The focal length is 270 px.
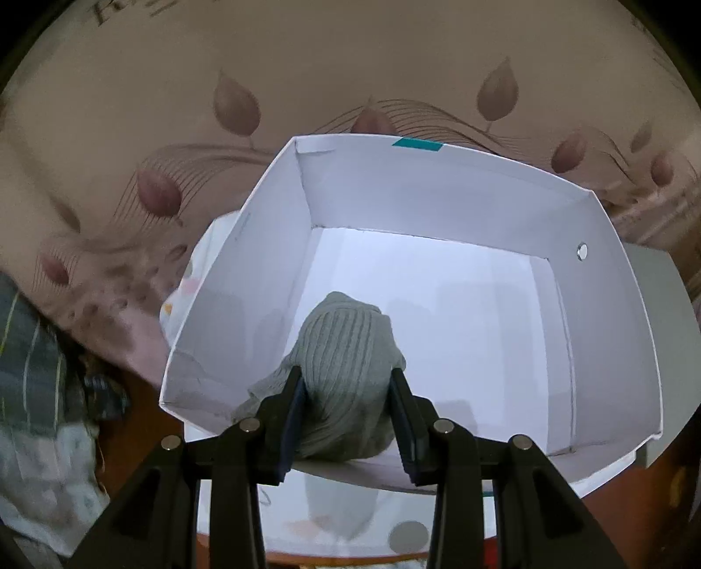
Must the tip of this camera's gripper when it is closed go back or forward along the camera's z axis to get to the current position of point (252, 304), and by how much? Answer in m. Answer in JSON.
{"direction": "forward", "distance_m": 0.046}

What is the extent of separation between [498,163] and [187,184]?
35.8 centimetres

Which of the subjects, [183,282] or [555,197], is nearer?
[555,197]

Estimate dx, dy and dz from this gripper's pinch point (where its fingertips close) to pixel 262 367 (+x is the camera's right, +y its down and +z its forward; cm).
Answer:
(-6.3, 1.6, 6.2)

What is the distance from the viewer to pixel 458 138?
10.60 inches

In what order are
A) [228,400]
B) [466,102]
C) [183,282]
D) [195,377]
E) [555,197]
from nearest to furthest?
[195,377]
[228,400]
[555,197]
[466,102]
[183,282]

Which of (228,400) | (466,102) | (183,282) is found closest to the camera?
(228,400)

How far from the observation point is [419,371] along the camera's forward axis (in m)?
0.208

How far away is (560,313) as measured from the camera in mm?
215

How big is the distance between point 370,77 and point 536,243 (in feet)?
0.796

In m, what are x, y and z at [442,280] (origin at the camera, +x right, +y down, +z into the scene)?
(0.090, -0.020, 0.242)

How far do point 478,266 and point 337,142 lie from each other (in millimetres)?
177

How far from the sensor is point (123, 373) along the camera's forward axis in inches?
28.12

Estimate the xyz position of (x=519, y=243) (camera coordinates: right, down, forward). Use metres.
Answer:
(0.183, -0.062, 0.238)

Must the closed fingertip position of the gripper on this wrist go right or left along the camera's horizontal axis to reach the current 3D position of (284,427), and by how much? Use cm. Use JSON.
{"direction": "left", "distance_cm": 1.9}

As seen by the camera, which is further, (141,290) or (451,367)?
(141,290)

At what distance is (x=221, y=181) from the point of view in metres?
0.305

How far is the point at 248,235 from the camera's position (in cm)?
16.2

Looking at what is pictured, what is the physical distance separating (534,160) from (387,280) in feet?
0.980

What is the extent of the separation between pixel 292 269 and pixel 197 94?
0.224 metres

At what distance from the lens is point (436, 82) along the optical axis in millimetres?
201

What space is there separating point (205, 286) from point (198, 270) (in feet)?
0.792

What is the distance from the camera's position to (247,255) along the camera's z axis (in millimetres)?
165

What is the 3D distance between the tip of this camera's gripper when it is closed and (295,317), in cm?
11.4

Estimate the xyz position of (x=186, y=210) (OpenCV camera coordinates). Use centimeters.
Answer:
(-22.9, -13.0, 32.1)

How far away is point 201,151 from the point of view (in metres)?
0.256

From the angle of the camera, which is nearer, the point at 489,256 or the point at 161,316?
the point at 489,256
